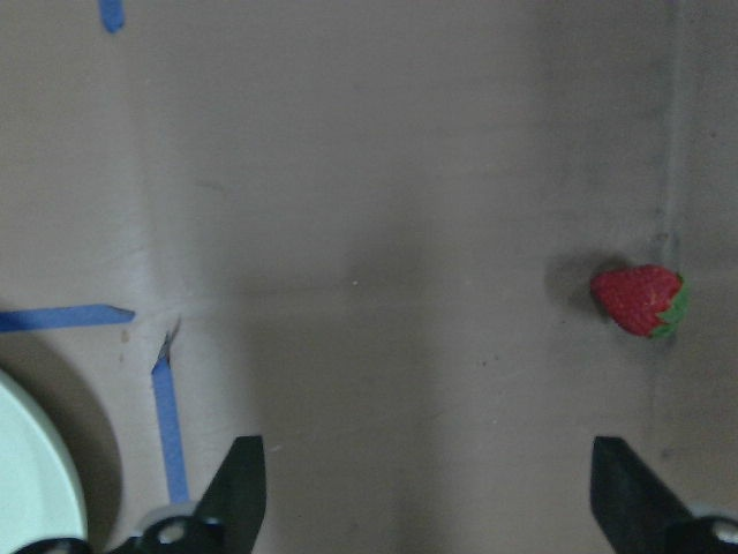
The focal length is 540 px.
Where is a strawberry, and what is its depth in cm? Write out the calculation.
Pixel: (644, 297)
Edges: (605, 308), (687, 295)
Span in pixels = sqrt((687 - 605)**2 + (308 - 295)**2) = 83 px
True span ~ 3.8 cm
Depth = focal length * true span / span in pixels = 540 * 3.8 / 83 = 24.7 cm
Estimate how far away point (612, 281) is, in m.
0.261
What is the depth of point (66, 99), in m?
0.240
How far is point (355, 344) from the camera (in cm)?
27.1
